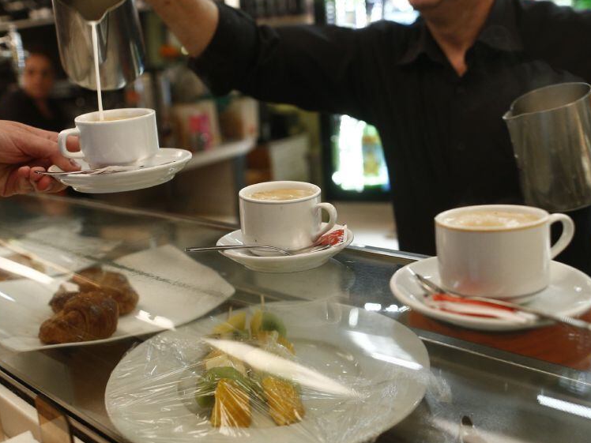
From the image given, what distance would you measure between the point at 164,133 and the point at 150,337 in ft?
3.14

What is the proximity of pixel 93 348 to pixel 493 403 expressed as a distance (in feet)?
1.69

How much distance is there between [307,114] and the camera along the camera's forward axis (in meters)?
3.24

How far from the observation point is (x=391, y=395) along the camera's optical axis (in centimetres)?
67

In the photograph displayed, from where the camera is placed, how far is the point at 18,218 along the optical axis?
137 cm

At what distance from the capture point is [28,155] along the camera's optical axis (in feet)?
3.26

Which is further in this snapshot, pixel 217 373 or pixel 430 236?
pixel 430 236

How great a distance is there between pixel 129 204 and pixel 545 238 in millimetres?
1089

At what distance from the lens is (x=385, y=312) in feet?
2.49

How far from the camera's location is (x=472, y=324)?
0.55m

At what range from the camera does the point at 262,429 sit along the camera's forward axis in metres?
0.64

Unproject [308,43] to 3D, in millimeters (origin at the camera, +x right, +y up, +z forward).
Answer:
(36, 484, 1713)

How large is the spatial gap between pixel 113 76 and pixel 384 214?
160cm

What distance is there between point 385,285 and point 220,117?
9.08 feet

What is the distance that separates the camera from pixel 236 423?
2.12 ft

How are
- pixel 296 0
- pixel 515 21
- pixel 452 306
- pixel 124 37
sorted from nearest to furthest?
pixel 452 306
pixel 124 37
pixel 515 21
pixel 296 0

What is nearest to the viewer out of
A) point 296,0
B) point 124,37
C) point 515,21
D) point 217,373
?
point 217,373

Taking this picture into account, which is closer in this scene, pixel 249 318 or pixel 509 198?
pixel 249 318

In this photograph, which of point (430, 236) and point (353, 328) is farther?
point (430, 236)

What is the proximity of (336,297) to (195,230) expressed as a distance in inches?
14.1

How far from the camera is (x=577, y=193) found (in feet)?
2.80

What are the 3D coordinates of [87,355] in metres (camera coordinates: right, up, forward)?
(-0.27, -0.18, 0.84)

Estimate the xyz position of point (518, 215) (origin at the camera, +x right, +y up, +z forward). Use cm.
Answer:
(21, 1, 58)
